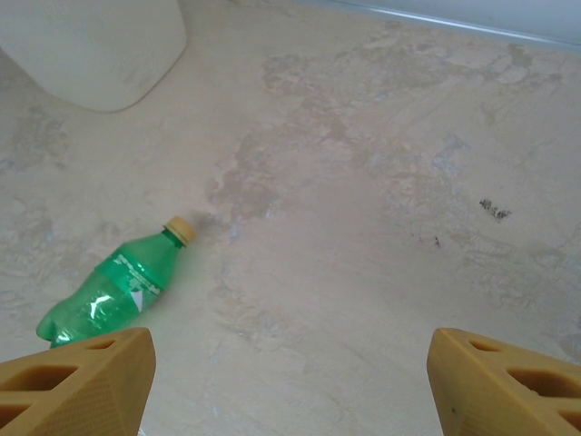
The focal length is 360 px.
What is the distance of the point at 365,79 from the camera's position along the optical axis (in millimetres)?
483

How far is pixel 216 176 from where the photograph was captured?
1.426ft

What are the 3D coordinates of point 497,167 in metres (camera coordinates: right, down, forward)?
(0.237, -0.054, 0.401)

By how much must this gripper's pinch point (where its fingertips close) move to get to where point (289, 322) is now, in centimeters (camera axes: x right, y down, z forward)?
(0.0, 7.0, 25.3)

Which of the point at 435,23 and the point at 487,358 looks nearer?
the point at 487,358

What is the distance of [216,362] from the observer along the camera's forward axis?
1.104ft

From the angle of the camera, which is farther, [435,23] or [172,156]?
[435,23]

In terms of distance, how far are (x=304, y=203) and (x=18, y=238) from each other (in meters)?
0.343

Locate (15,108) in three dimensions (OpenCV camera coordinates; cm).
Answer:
(-40.6, -16.0, 52.8)

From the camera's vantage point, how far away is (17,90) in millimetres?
547

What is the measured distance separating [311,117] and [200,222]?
195mm

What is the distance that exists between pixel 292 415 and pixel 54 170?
0.418 m

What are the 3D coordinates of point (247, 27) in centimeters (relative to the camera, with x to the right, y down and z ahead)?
(-6.4, -29.6, 55.9)

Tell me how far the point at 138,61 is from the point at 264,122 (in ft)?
0.616

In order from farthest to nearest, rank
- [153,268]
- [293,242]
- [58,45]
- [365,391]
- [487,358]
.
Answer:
[58,45]
[293,242]
[153,268]
[365,391]
[487,358]

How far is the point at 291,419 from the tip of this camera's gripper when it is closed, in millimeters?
258

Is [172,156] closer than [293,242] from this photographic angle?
No

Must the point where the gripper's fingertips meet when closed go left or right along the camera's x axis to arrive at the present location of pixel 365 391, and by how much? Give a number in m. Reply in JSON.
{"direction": "right", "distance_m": 0.067}

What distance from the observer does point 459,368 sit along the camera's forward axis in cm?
7.8

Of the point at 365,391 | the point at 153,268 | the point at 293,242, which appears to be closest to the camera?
the point at 365,391

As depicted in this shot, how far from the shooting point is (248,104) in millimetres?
483

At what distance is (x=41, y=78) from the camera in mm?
489

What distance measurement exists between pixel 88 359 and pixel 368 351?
29.5cm

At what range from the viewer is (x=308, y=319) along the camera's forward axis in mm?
346

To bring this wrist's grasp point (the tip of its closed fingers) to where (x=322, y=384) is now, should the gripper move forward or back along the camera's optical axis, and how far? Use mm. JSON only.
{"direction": "forward", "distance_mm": 226}

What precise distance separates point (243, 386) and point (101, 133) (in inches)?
15.03

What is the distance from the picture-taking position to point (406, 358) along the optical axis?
0.322 metres
